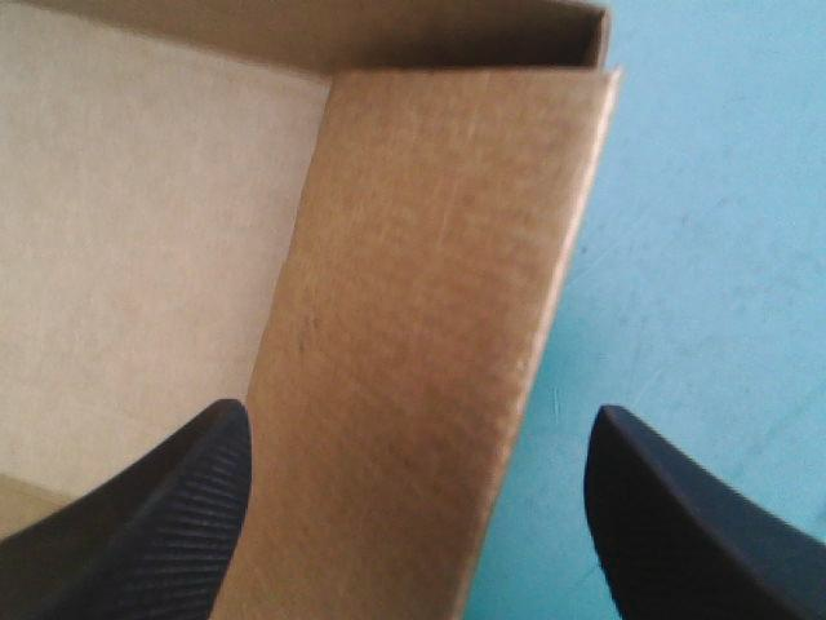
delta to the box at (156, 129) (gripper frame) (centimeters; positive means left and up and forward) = (9.2, 4.3, 12.8)
